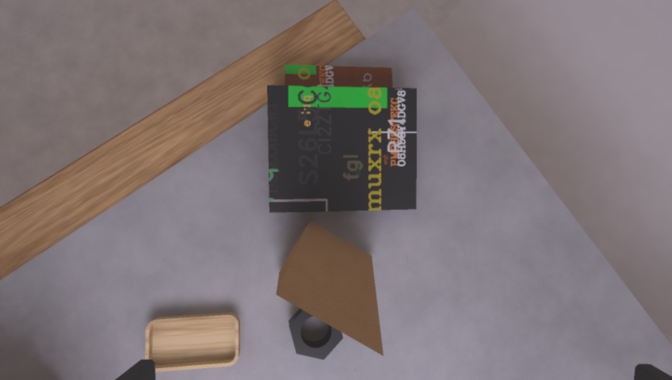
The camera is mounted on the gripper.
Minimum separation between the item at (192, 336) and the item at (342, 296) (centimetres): 4.8
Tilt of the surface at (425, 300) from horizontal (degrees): 0
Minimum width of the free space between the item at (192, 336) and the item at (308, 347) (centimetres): 4.0
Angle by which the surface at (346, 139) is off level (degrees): 10
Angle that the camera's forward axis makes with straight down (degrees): 10
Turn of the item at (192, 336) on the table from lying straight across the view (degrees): 2
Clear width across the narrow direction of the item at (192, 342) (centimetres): 3.4
